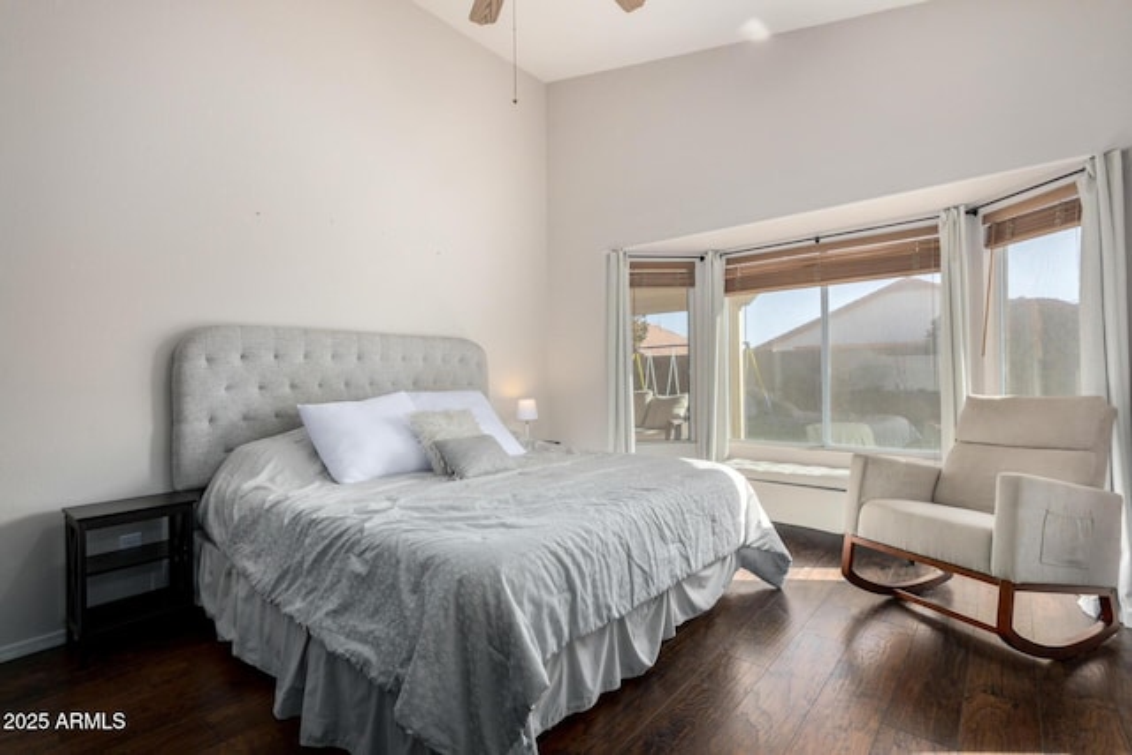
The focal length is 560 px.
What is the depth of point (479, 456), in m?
2.631
